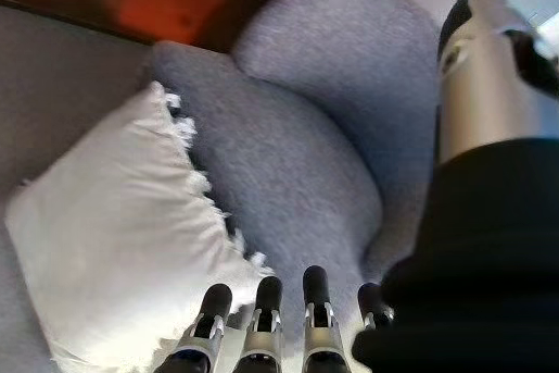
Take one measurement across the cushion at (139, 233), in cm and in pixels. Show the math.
True size ~ 32.2 cm
Edge pixels: (31, 298), (206, 194)
Size in pixels = sqrt((206 - 31)**2 + (298 - 194)**2) = 204 px
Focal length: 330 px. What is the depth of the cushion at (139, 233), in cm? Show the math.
Distance from the camera = focal length * true size / size in pixels = 330 * 32.2 / 204 = 52.1 cm
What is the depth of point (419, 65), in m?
0.908
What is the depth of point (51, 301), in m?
0.519
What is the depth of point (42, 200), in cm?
53.7
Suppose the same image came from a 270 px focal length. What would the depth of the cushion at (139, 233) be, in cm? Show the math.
Distance from the camera = focal length * true size / size in pixels = 270 * 32.2 / 204 = 42.6 cm
